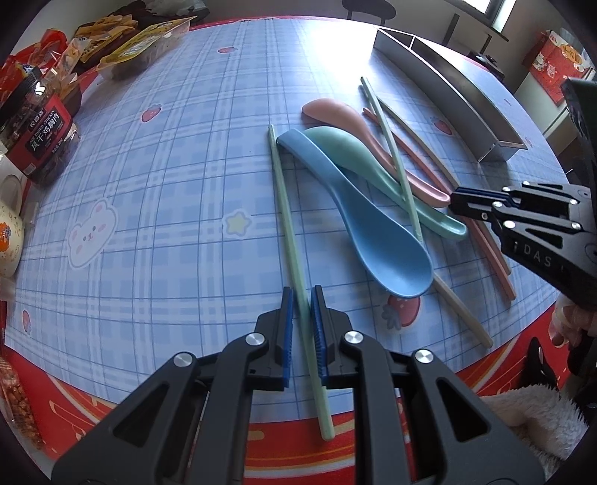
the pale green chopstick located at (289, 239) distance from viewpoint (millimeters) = 142
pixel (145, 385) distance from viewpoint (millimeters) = 49
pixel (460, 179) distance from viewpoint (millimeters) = 174
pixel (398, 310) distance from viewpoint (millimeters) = 130
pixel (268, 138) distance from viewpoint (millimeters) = 172
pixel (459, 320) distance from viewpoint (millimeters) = 128
